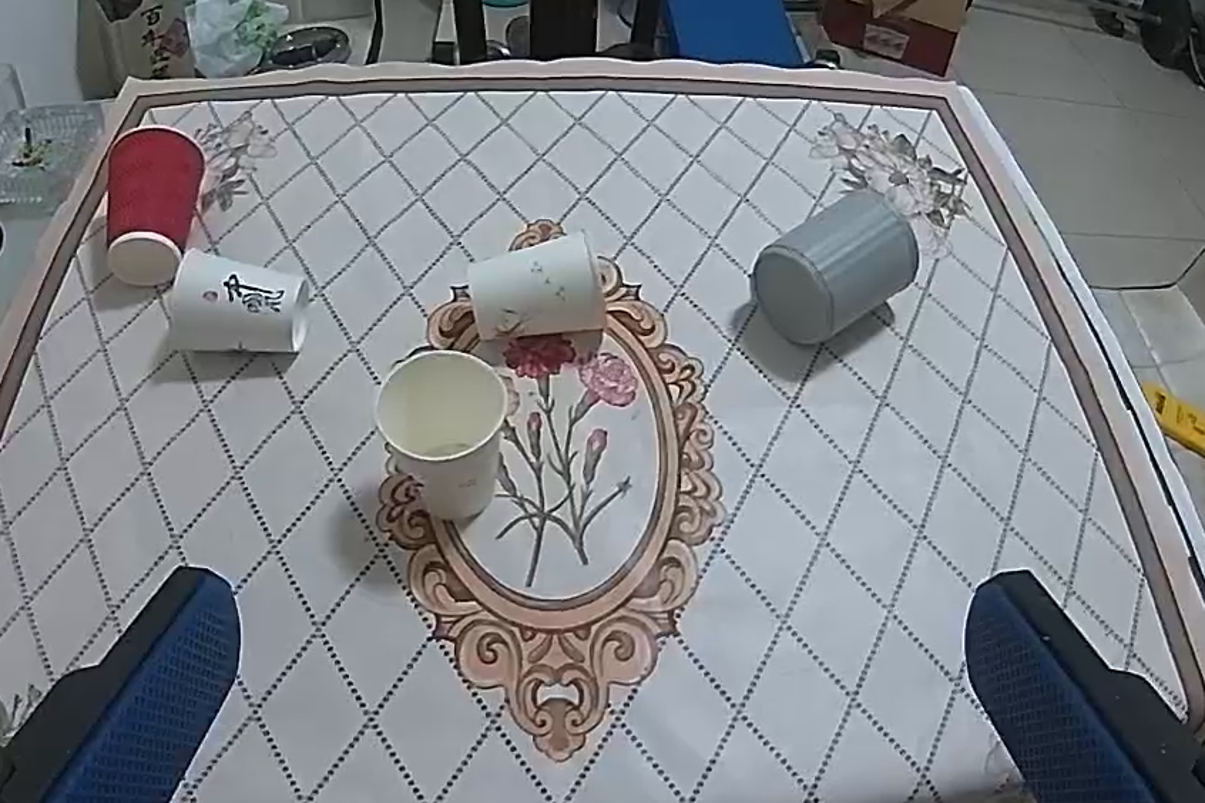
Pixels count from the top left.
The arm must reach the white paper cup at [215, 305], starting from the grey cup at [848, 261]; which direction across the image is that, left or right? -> Left
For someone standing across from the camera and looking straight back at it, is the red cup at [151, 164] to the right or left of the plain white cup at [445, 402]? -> Right
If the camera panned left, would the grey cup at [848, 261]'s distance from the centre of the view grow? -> Yes
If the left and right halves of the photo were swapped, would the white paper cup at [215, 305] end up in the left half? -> No
